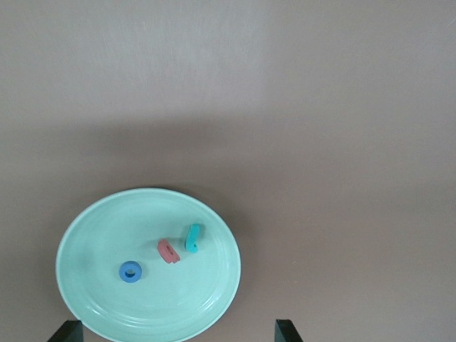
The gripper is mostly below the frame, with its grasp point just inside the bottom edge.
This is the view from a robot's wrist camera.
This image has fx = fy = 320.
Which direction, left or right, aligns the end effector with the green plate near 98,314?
left

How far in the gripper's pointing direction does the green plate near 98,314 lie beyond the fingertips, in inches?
8

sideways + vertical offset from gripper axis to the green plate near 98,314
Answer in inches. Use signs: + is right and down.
-4, 3

